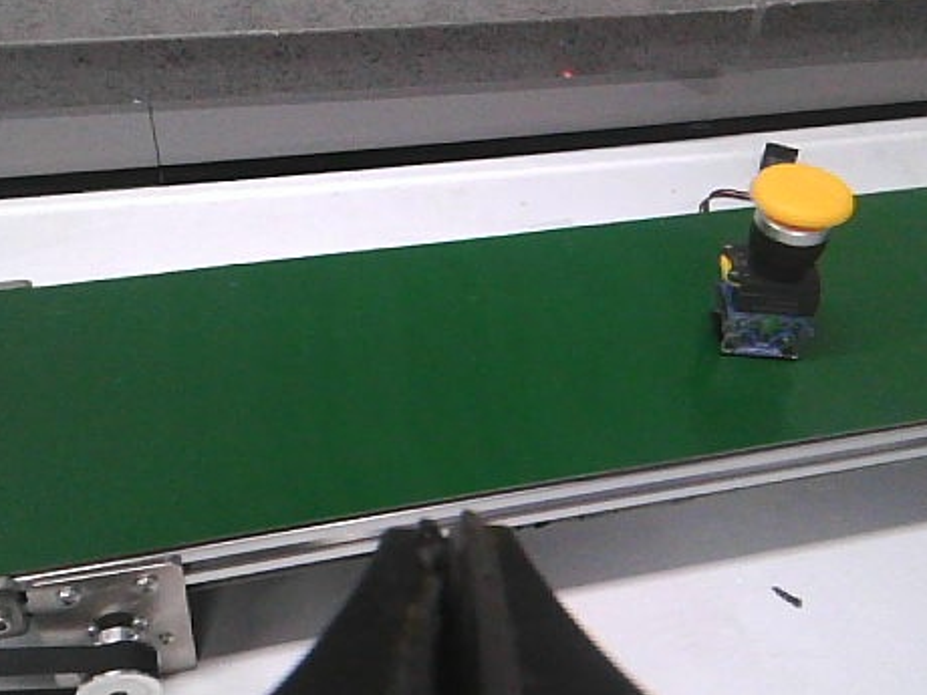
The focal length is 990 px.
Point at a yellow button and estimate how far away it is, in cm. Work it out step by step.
Location: (799, 196)
Endpoints: (752, 196), (853, 196)
Apparent size = 853 − 752 = 101 px
Actual size ≈ 3.7 cm
Distance = focal length × actual size ÷ apparent size = 990 × 3.7 ÷ 101 = 36.3 cm
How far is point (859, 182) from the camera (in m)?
0.65
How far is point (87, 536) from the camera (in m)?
0.33
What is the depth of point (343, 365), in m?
0.40
